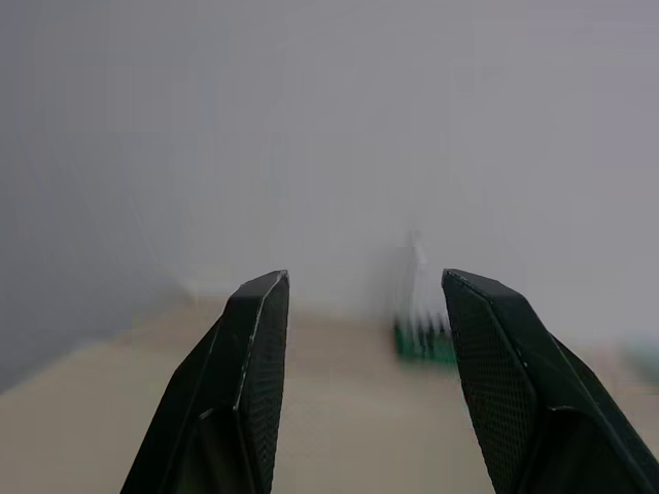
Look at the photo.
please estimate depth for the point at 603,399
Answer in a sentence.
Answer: The z-distance from the camera to the point at 603,399 is 60 mm.
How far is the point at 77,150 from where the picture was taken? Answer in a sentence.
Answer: The point at 77,150 is at a depth of 781 mm.
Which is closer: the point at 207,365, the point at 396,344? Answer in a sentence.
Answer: In the depth comparison of the point at 207,365 and the point at 396,344, the closer one is the point at 207,365.
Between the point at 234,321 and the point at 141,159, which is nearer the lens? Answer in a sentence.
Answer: Of the point at 141,159 and the point at 234,321, the one in front from the camera's view is the point at 234,321.
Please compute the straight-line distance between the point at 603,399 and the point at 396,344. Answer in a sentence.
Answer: The estimated distance from the point at 396,344 to the point at 603,399 is 662 mm.
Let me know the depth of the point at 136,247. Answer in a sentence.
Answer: The distance from the camera to the point at 136,247 is 789 mm.
